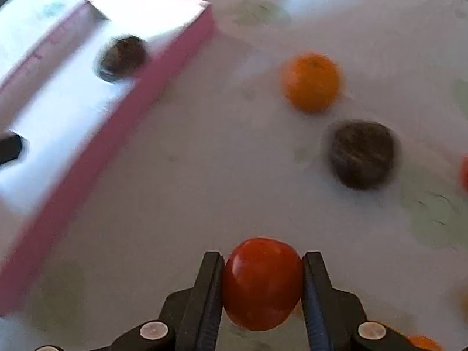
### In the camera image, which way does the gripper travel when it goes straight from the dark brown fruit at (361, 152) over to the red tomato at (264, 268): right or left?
left

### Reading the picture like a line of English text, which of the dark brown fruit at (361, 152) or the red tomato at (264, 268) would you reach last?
the dark brown fruit

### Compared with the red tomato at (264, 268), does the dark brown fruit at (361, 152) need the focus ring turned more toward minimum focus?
no

